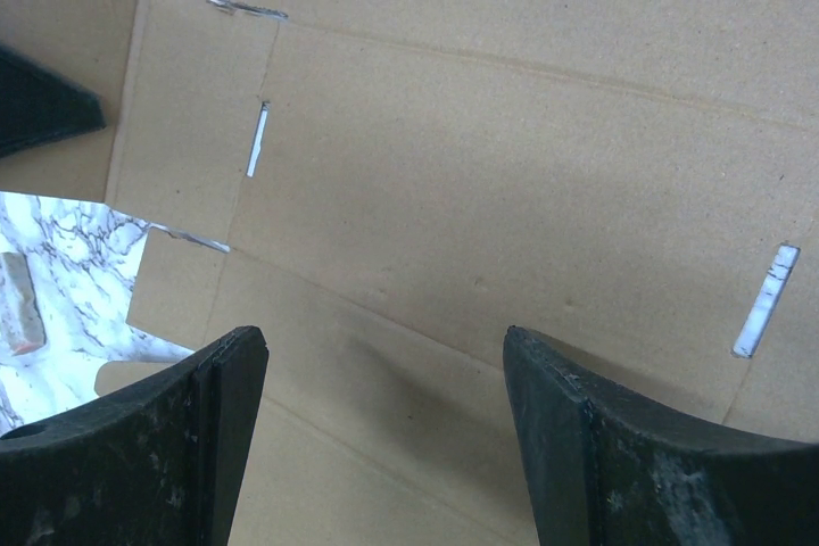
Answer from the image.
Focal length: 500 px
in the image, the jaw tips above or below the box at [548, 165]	below
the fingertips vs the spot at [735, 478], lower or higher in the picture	higher
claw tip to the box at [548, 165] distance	7.1 centimeters
